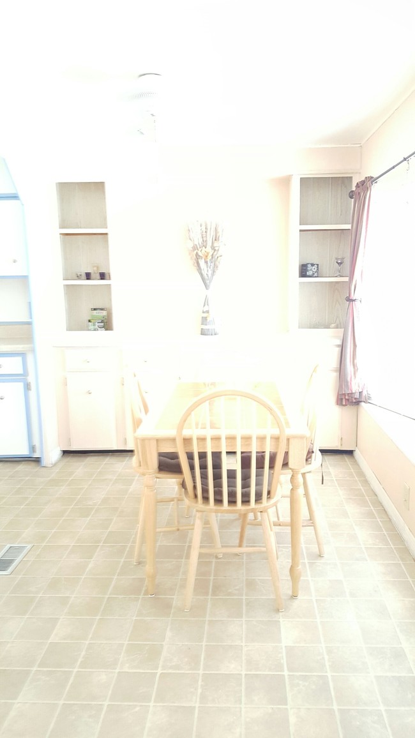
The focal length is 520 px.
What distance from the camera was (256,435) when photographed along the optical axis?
7.27 feet

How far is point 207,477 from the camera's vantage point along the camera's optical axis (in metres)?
2.36

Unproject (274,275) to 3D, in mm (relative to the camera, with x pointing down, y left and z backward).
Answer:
(-752, -542, -4195)

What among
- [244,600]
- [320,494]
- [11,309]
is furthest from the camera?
[11,309]

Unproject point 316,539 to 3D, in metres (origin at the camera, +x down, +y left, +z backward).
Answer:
(0.87, -0.56, -2.67)

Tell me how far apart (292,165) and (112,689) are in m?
3.54

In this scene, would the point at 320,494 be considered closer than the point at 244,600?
No

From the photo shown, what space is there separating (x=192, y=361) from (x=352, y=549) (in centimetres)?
188

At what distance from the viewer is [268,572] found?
2523mm

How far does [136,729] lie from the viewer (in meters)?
1.66

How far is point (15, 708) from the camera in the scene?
5.75 feet

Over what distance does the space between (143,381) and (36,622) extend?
2124mm

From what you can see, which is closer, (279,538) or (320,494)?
(279,538)

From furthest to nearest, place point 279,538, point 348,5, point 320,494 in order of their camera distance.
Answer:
point 320,494 → point 279,538 → point 348,5

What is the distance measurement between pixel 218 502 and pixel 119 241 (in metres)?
2.58

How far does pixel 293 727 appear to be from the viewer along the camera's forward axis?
65.0 inches

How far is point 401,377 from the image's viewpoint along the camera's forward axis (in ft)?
10.4

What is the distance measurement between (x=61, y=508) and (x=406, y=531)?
6.68 ft

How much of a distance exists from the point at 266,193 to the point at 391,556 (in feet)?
9.12

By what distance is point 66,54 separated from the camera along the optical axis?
2.28m

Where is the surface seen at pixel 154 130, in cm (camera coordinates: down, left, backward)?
(-142, 31, -311)

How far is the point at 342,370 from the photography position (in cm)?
383

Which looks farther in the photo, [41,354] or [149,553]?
[41,354]
